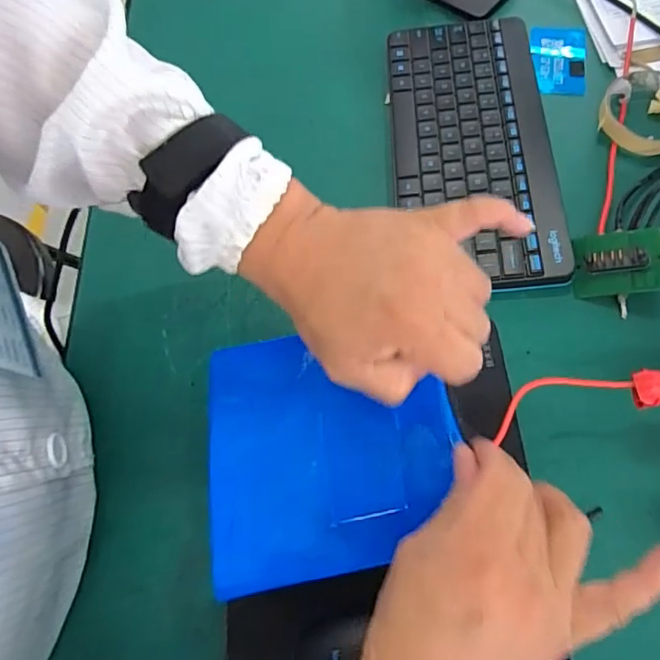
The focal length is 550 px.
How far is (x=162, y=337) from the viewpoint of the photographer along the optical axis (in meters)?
0.47

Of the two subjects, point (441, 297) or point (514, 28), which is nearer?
point (441, 297)

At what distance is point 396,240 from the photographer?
0.878 ft

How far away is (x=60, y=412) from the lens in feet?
1.21

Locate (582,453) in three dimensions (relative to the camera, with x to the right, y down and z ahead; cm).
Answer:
(17.6, 8.5, 36.4)

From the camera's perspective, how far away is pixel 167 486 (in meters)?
0.43

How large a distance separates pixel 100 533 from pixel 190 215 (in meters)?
0.26

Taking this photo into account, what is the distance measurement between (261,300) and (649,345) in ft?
1.00

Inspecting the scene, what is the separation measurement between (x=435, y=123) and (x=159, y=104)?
274 mm

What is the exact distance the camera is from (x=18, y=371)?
31.0cm

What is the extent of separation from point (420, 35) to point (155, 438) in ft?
1.41

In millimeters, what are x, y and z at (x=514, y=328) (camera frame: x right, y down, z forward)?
(144, -2, 406)

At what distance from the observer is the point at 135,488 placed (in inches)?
17.24

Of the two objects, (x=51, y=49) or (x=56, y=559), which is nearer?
(x=51, y=49)

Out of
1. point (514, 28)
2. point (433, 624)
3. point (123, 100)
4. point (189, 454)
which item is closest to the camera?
point (433, 624)

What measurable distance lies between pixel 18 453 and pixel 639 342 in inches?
15.47

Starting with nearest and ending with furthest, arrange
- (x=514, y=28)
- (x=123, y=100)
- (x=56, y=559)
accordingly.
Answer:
(x=123, y=100)
(x=56, y=559)
(x=514, y=28)

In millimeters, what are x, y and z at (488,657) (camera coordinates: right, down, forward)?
(64, 127, 220)

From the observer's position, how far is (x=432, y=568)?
0.779 feet

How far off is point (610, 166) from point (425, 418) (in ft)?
0.97

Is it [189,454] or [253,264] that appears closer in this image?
[253,264]

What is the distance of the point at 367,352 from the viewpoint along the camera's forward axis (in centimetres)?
26.9

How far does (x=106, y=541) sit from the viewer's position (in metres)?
0.42
